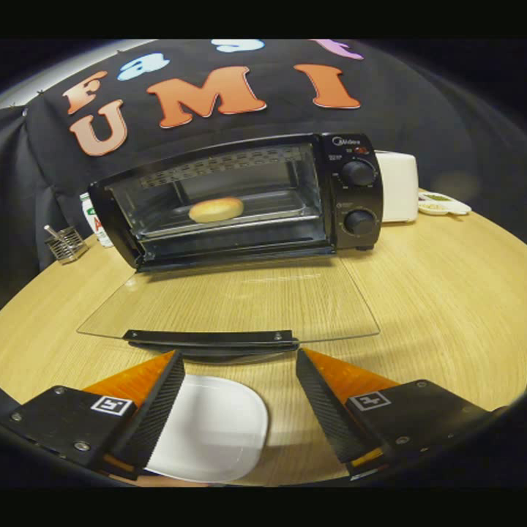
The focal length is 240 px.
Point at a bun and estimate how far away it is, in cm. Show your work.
Location: (219, 209)
Edge pixels: (188, 214), (243, 206)
Size in the image = sqrt((243 - 188)^2 + (214 - 206)^2) = 56 px
Real size ≈ 7.2 cm
Distance from the camera = focal length * real size / size in the image = 240 * 7.2 / 56 = 30.9 cm
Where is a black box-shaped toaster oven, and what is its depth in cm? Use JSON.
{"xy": [190, 228], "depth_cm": 31.6}
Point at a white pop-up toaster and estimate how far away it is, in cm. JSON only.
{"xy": [398, 163], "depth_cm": 27.4}
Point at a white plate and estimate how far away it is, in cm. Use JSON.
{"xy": [210, 445], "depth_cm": 12.3}
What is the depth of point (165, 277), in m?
0.343
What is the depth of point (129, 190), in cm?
29.5
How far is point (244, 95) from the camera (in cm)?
57.8
